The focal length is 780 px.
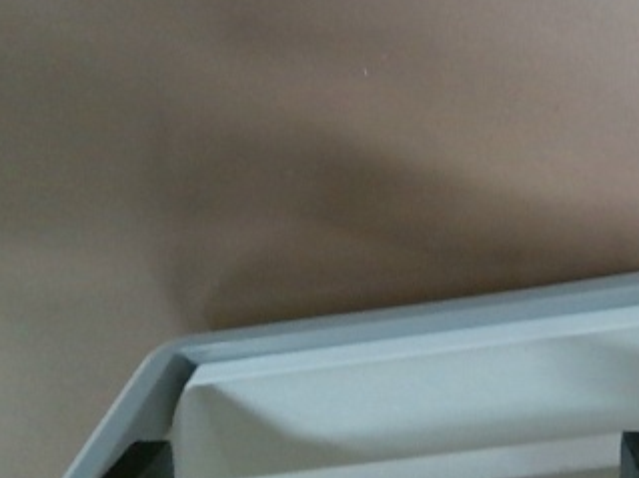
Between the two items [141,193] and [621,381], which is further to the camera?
[141,193]

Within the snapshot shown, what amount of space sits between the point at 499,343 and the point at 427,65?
10.4cm

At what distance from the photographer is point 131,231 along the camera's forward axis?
1.063ft

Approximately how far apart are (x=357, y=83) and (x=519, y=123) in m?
0.06

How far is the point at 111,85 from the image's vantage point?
29.5 centimetres

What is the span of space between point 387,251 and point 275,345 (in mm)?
58

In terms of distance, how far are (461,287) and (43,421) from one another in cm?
20.6

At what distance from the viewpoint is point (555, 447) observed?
0.739ft

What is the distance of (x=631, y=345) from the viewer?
26.8 cm

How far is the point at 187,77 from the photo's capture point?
0.940 ft

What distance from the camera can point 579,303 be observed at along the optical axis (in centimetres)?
27.7

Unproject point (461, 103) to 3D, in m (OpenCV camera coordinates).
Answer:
(0.050, -0.048, 0.267)

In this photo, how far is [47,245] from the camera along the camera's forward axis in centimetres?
33.6

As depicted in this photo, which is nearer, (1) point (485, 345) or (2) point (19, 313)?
(1) point (485, 345)

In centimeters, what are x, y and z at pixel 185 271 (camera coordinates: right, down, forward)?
(-5.2, 1.2, 32.8)

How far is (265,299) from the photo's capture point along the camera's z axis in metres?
0.33

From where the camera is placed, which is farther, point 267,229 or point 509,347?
point 267,229

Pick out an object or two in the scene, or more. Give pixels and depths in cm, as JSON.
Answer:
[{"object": "drawer", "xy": [605, 365], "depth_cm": 27.4}]
